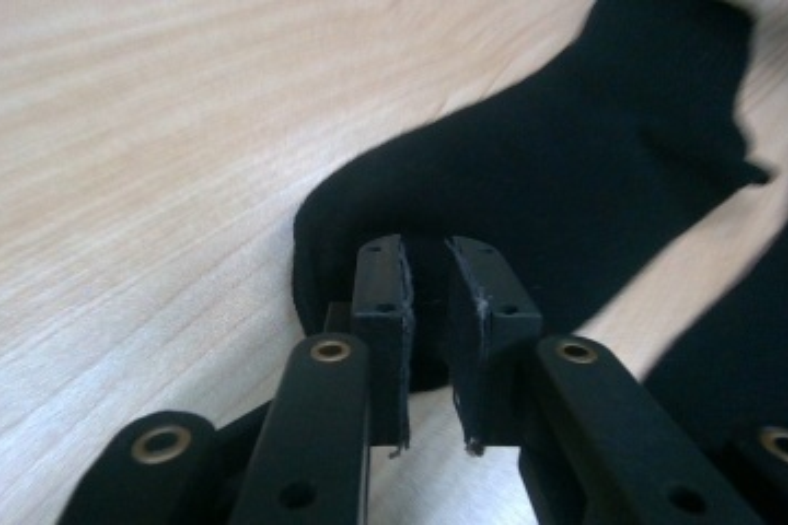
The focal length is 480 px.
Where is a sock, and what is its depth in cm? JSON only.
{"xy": [572, 169], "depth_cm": 16.2}
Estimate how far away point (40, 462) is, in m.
0.094
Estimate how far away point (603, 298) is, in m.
0.142
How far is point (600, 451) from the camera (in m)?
0.052
